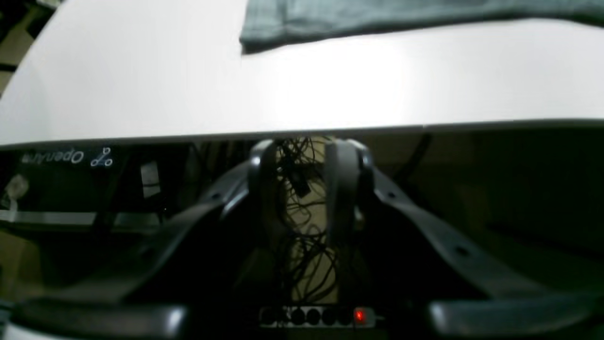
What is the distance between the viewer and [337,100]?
156 millimetres

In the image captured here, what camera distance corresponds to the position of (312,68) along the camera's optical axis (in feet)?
0.560

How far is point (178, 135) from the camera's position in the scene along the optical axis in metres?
0.164

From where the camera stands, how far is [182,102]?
0.576 ft

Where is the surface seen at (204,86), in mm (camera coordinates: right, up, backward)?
(-72, 60, -179)

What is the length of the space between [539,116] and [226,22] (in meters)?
0.221

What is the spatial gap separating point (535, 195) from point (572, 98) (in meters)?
0.834

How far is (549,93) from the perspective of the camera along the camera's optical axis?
0.449ft

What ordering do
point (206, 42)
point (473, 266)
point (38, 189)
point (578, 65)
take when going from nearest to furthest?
point (473, 266) < point (578, 65) < point (206, 42) < point (38, 189)

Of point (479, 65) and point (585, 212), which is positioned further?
point (585, 212)

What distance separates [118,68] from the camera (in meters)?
0.203

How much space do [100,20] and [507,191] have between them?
98.8 centimetres

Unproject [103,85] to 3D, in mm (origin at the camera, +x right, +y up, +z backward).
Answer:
(-158, 67, -197)

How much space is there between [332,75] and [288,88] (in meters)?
0.030

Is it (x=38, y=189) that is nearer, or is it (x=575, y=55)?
(x=575, y=55)

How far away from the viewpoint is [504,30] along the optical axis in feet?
0.521

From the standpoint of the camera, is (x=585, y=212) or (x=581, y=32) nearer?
(x=581, y=32)

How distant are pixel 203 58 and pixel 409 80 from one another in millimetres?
148

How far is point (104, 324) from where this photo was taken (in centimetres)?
3.9

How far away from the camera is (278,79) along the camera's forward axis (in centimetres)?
17.1

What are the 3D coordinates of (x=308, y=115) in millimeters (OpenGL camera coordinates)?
(1, 34, -154)

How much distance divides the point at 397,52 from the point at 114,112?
0.655 feet

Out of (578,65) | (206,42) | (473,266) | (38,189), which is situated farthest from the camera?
(38,189)
